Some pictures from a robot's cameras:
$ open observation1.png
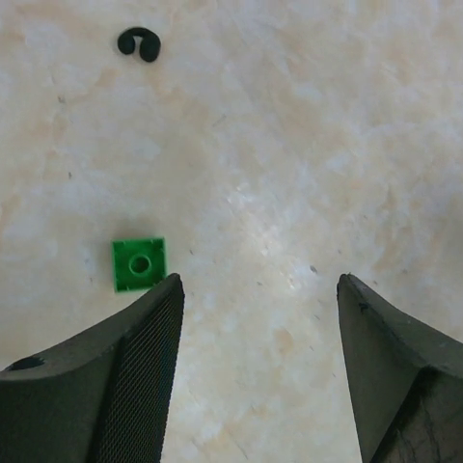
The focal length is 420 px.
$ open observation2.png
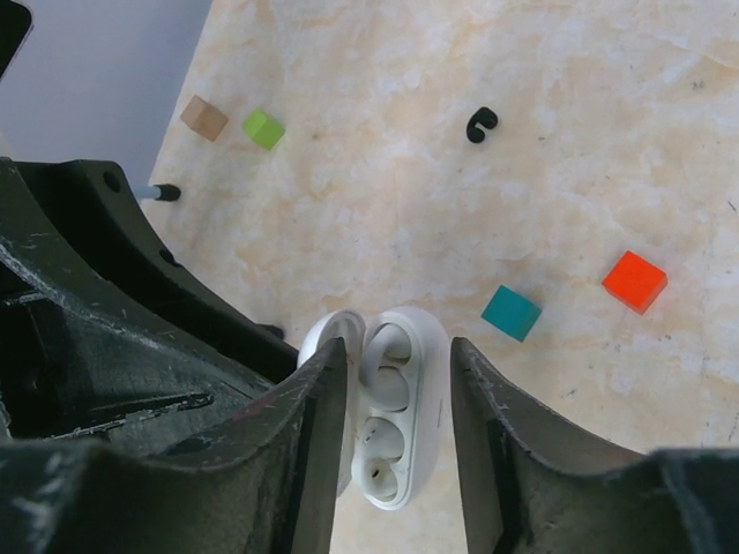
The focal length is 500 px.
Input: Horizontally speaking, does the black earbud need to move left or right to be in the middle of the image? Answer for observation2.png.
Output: left
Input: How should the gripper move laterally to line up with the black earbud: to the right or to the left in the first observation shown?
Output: left
